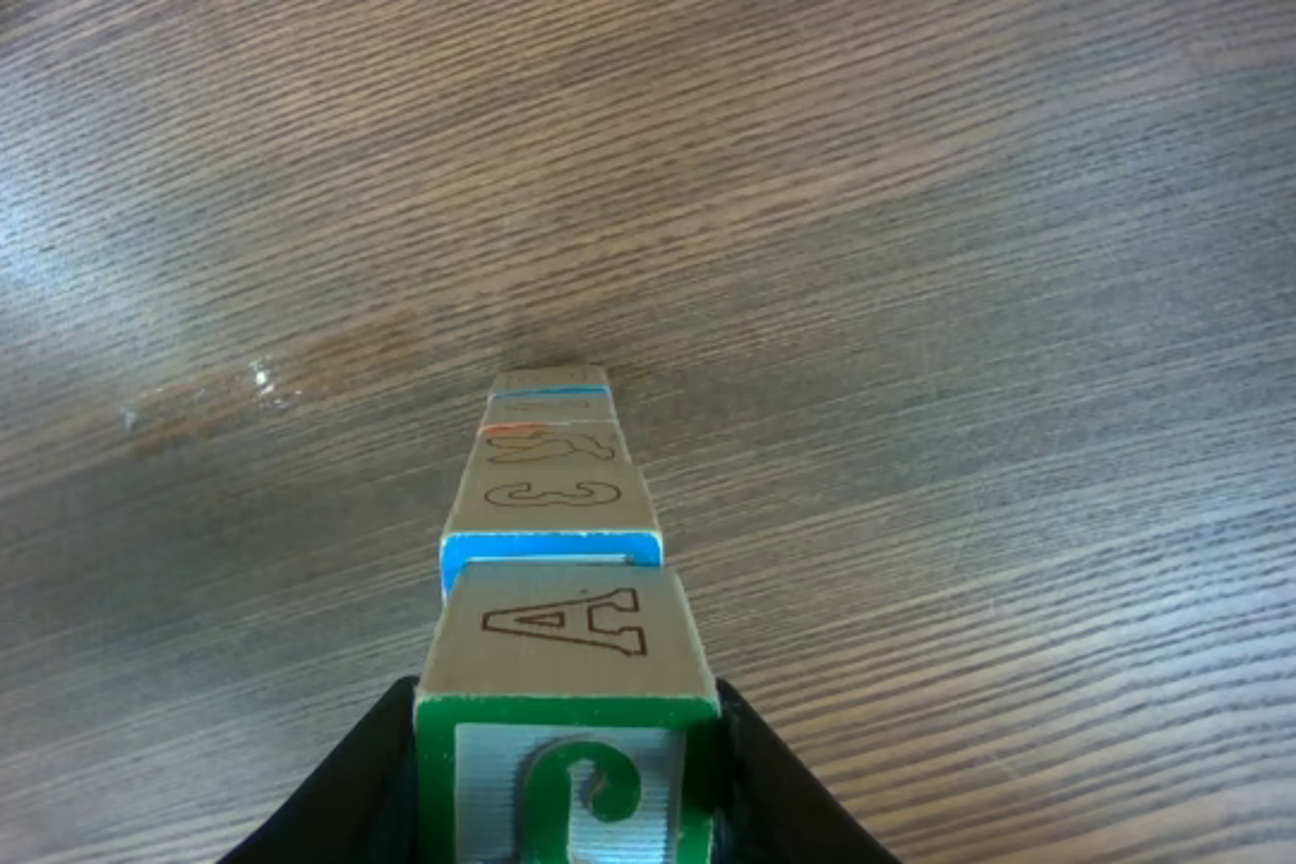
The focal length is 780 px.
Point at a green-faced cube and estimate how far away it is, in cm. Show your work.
Position in the image: (565, 699)
Opposite edges: (416, 714), (718, 714)
Size in pixels = 718 - 416 = 302 px
Real size ≈ 3.0 cm
Depth = focal length · real size / size in pixels = 780 · 3.0 / 302 = 7.7 cm
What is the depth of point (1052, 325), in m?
0.22
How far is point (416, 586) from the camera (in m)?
0.24
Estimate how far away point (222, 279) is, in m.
0.21
